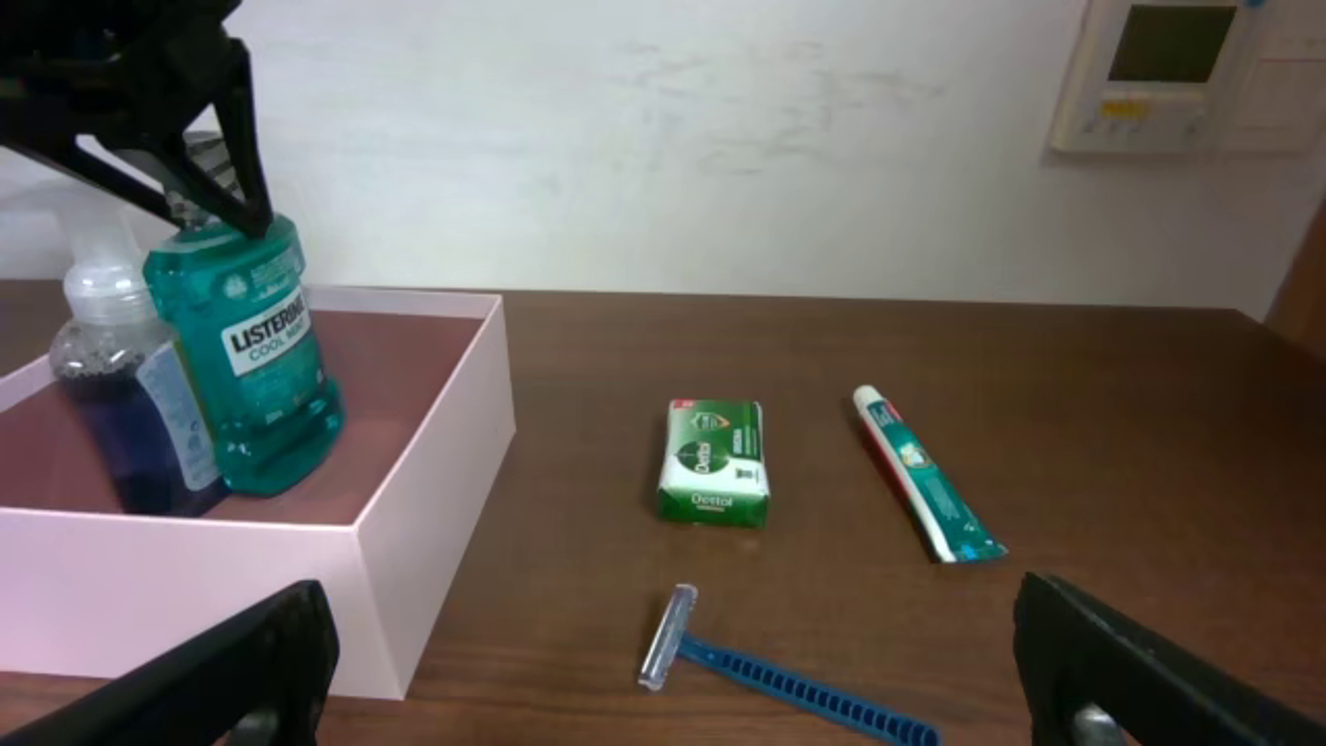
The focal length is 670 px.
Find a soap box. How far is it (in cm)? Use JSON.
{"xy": [715, 479], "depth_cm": 34.7}
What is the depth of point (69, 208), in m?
0.30
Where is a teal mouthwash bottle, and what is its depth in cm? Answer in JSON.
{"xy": [222, 276], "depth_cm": 29.4}
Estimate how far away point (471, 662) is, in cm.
28.0
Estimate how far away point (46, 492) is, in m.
0.31
